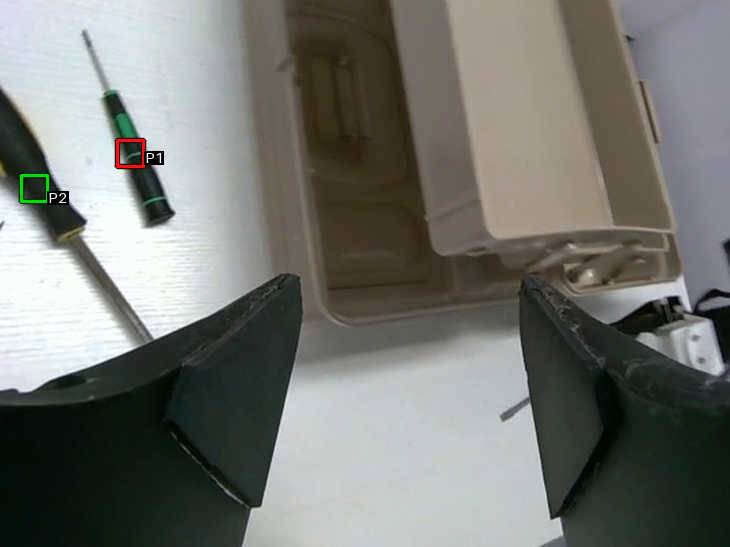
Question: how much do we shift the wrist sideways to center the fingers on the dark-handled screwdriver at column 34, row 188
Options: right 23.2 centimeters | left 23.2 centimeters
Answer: left 23.2 centimeters

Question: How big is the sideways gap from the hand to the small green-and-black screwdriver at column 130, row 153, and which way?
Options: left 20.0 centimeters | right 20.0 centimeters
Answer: left 20.0 centimeters

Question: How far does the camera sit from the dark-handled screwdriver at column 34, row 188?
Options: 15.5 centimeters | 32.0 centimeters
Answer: 32.0 centimeters

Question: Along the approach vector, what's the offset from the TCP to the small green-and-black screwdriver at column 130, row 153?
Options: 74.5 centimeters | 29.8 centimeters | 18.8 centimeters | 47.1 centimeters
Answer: 18.8 centimeters

